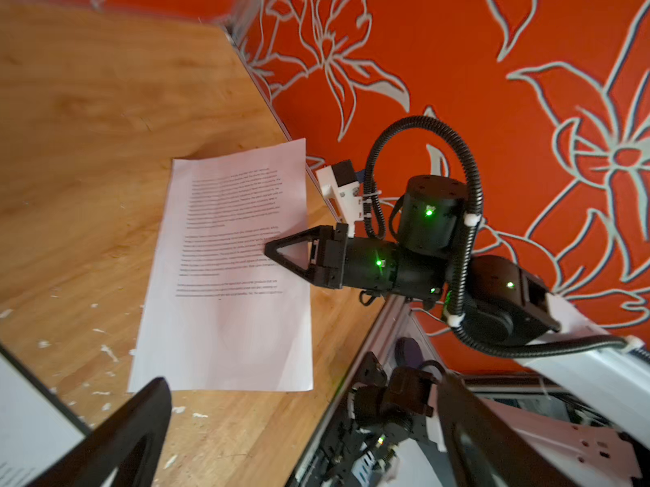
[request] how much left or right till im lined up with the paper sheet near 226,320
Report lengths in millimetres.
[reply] left: 82
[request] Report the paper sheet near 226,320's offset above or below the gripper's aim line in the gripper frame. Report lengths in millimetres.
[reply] down: 140
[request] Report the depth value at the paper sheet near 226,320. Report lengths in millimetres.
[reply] 321
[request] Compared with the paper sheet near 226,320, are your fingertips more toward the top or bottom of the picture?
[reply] bottom
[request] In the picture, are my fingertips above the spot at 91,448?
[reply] yes
